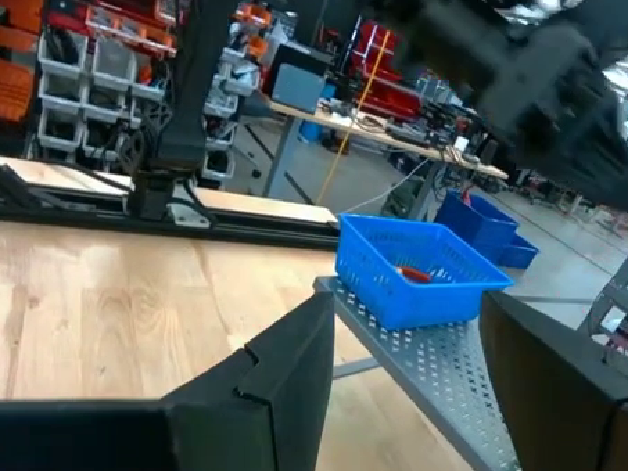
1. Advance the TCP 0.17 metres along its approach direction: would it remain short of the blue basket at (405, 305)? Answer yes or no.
Yes
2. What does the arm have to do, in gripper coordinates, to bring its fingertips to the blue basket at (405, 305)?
Right by 0.024 metres, down by 0.131 metres, forward by 0.230 metres
